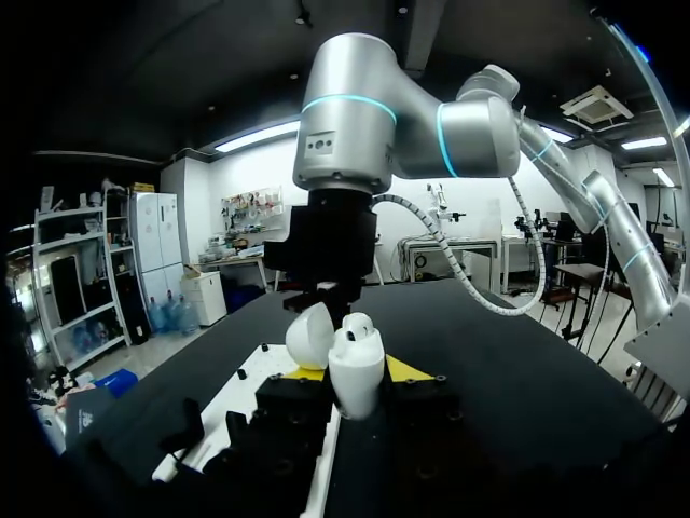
| distance from camera to the white earbud case at (356, 378) (metres) | 0.10 |
| the surface at (426, 200) depth (metres) | 2.85 |
| the surface at (280, 136) camera distance (metres) | 2.93 |
